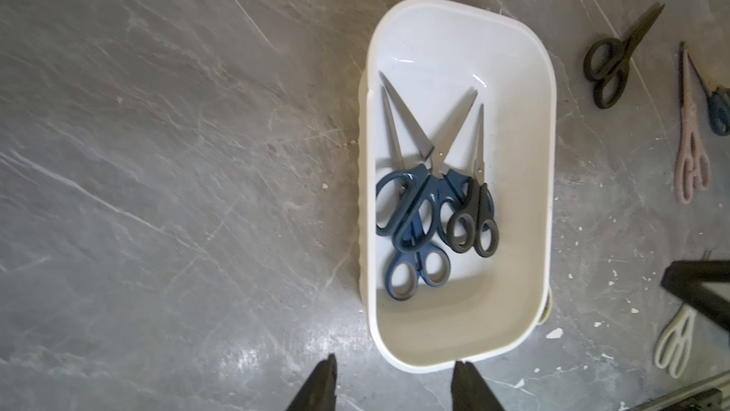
> How far in front of the end effector tip, along its axis, is the navy scissors located at (413, 260)?
1: 10.3 inches
2: 6.2 inches
3: 3.7 inches
4: 2.2 inches
2: 6.2 inches
> Where is the navy scissors located at (413, 260) left-right relative to the gripper fingers, and how far?
1: 0.8 inches left
2: 0.8 inches right
2: 0.8 inches right
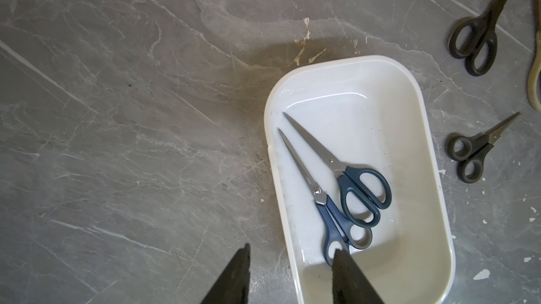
> How far in front of the end effector tip, along its axis, is the black scissors located at (477, 145)?
1: 7.3 inches
2: 15.9 inches
3: 3.4 inches
4: 34.5 inches
1: 7.3 inches
> Where is the navy scissors located at (330, 213) left-right relative to the gripper fingers, and how far?
1: 2.0 inches left
2: 2.0 inches right
2: 2.0 inches right
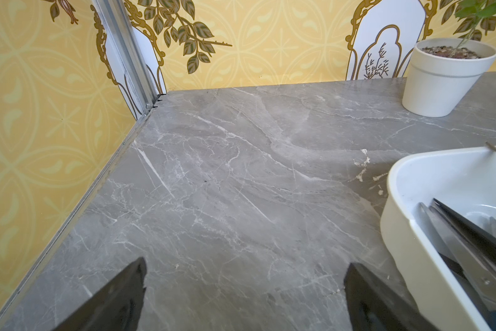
> How far in front of the end effector tip, along its axis, is the scissors located at (488, 284)?
1: 1.3 inches
2: 5.7 inches
3: 2.7 inches
1: 1.3 inches
> Where is the scissors located at (488, 284) left-right relative to the gripper fingers, and how far?
1: 6.9 inches left
2: 6.9 inches right
2: 6.9 inches right
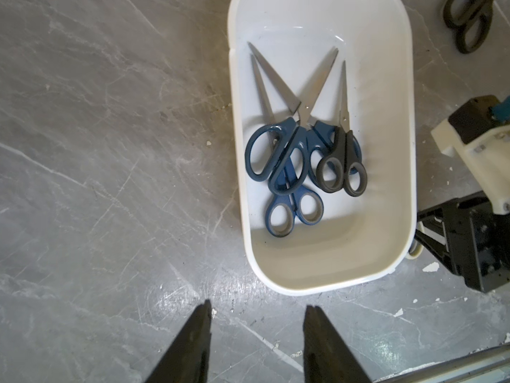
> How far in front of the end effector tip, along its axis, is the navy scissors located at (289, 201)?
1: 6.1 inches
2: 3.2 inches
3: 1.7 inches
1: 6.1 inches
> Where is the navy scissors located at (289, 201) left-right relative to the gripper fingers, and how far?
1: 1.5 inches left
2: 1.5 inches right
2: 1.5 inches right
